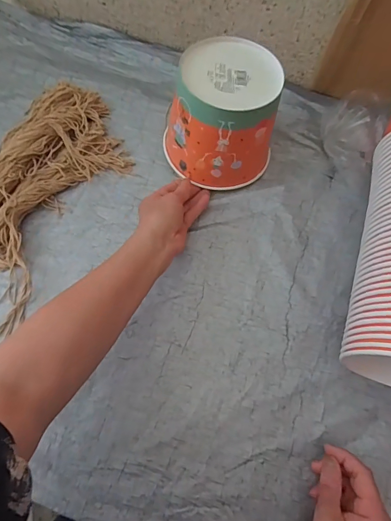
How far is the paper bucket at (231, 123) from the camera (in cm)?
49.3
